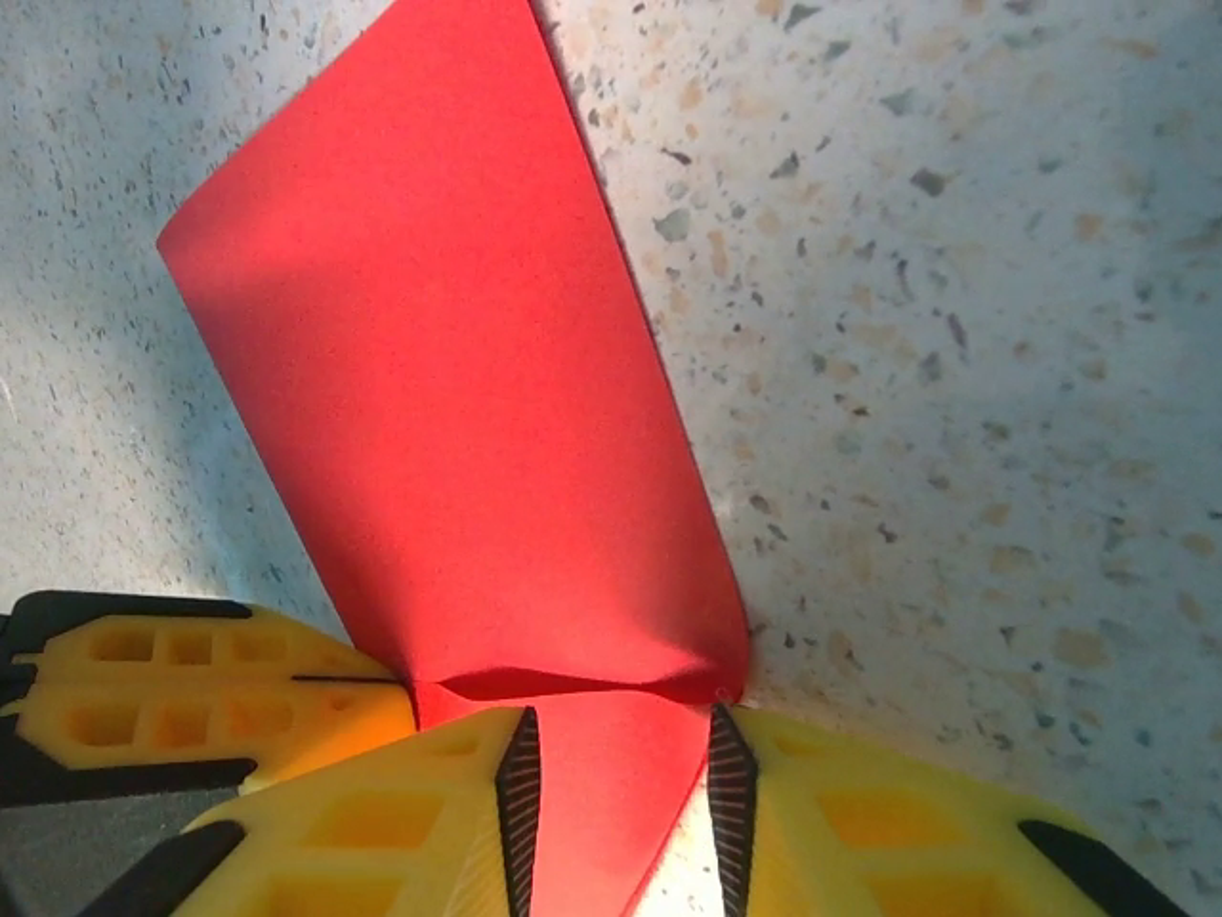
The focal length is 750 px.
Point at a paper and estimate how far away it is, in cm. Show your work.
Position in the image: (401, 276)
Edges: (320, 78), (677, 811)
Apparent size = √((677 − 320)² + (811 − 78)²) = 815 px
True size ≈ 12.4 cm
Distance = focal length × true size / apparent size = 750 × 12.4 / 815 = 11.4 cm
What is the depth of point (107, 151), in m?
0.168
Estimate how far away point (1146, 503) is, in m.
0.063
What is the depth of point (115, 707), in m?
0.123
